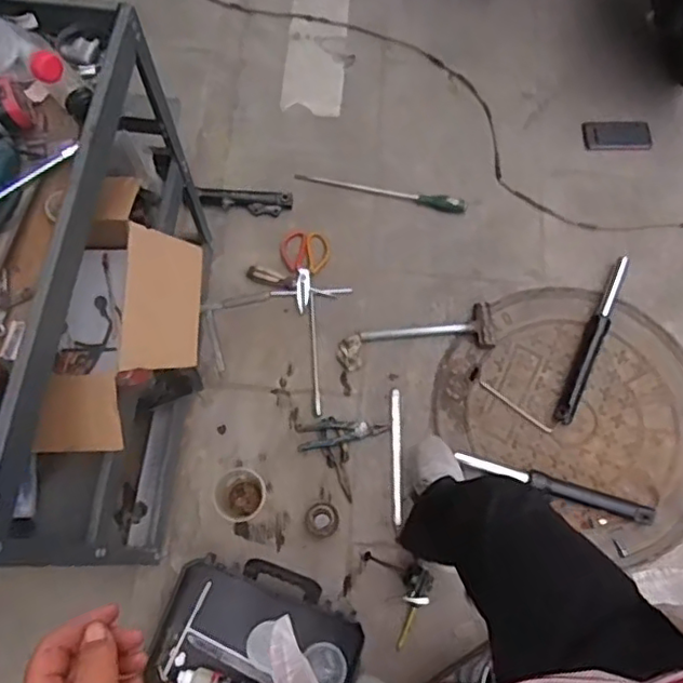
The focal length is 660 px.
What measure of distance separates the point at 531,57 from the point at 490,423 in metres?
0.995

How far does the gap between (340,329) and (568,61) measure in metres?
0.947

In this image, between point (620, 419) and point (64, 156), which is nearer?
point (64, 156)

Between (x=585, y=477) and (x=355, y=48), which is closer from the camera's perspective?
(x=585, y=477)

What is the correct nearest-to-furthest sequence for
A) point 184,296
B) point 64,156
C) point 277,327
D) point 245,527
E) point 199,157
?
point 64,156 < point 184,296 < point 245,527 < point 277,327 < point 199,157

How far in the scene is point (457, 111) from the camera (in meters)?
1.716

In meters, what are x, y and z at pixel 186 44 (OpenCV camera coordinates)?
(-0.417, -0.797, 1.768)

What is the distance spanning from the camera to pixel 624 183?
5.299 feet

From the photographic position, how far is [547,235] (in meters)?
1.595

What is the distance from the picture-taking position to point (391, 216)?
157.4cm

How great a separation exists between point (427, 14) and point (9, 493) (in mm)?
1676

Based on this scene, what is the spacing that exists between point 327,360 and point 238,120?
68.5cm

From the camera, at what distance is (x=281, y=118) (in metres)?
1.662

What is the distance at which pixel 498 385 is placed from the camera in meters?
1.444

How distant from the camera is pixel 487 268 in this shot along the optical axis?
1567 mm

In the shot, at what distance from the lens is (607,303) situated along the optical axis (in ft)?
4.864

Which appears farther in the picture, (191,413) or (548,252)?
(548,252)

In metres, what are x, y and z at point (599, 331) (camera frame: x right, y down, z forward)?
(0.572, -0.023, 1.460)

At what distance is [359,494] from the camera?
4.440 feet

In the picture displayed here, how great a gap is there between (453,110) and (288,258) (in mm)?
612

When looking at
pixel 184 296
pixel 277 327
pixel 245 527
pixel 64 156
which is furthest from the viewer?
pixel 277 327

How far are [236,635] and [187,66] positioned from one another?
139.4cm

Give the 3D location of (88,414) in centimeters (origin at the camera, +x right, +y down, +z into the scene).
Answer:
(-33.1, 9.5, 85.8)
